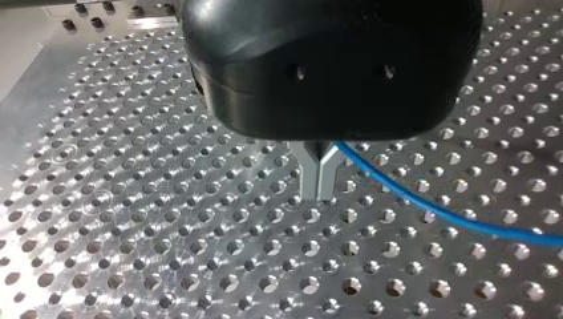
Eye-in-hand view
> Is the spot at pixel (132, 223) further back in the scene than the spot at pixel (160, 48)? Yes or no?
no
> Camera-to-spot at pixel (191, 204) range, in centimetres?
From where the picture was taken, the spot at pixel (191, 204) is about 23.8 centimetres away.
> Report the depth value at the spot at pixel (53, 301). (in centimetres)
The spot at pixel (53, 301) has a depth from the camera of 20.8 centimetres.
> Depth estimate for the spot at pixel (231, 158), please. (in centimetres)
The range from the camera to the spot at pixel (231, 158) is 25.7 centimetres.
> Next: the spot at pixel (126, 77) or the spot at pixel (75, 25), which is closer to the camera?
Of the spot at pixel (126, 77) and the spot at pixel (75, 25), the camera is closer to the spot at pixel (126, 77).
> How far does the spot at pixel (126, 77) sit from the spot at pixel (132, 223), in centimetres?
Measured point to point, the spot at pixel (132, 223) and the spot at pixel (126, 77) are 14.6 centimetres apart.
